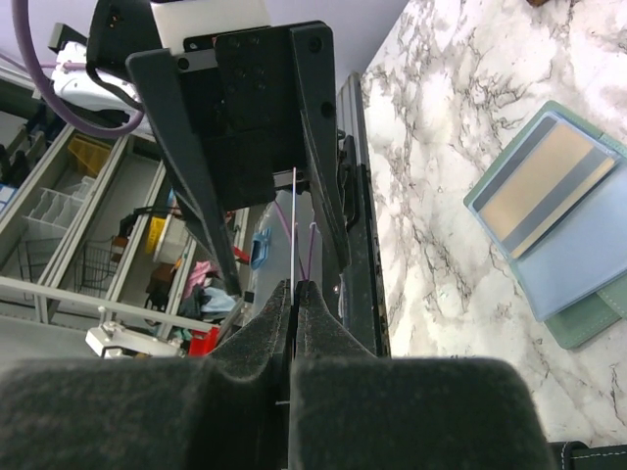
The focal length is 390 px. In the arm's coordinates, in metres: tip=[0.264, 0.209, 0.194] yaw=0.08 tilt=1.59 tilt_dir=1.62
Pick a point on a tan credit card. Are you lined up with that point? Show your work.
Tan credit card: at (547, 175)
Spot straight below the gripper: (596, 374)
Offset right in the picture ≈ 0.041 m (measured in the arm's xy plane; from this camera angle, the point appears left of the landing spot)
Offset up in the picture ≈ 0.123 m
Picture right, in the arm's axes = (cos(yaw), sin(yaw)) = (cos(0.08), sin(0.08)) = (0.997, 0.080)
Picture up, in the arm's axes = (-sin(yaw), cos(yaw)) = (-0.080, 0.997)
Move = offset right × picture right + offset up × picture up = 0.041 × (0.997, 0.080) + 0.123 × (-0.080, 0.997) = (0.031, 0.126) m
Goal = tip + move = (0.264, 0.209) + (0.031, 0.126) = (0.295, 0.335) m
Distance to move = √(0.031² + 0.126²) = 0.130 m
Lined up (within 0.02 m)? 0.130 ≥ 0.02, so no
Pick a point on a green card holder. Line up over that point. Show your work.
Green card holder: at (580, 322)
Spot straight below the gripper: (596, 374)
Offset right in the picture ≈ 0.009 m (measured in the arm's xy plane; from this camera angle, the point appears left of the landing spot)
Offset up in the picture ≈ 0.026 m
Picture right, in the arm's axes = (cos(yaw), sin(yaw)) = (cos(0.08), sin(0.08)) = (0.997, 0.080)
Picture up, in the arm's axes = (-sin(yaw), cos(yaw)) = (-0.080, 0.997)
Move = offset right × picture right + offset up × picture up = 0.009 × (0.997, 0.080) + 0.026 × (-0.080, 0.997) = (0.007, 0.027) m
Goal = tip + move = (0.264, 0.209) + (0.007, 0.027) = (0.271, 0.236) m
Distance to move = √(0.007² + 0.027²) = 0.028 m
Lined up to begin with (within 0.02 m)? 0.028 ≥ 0.02, so no
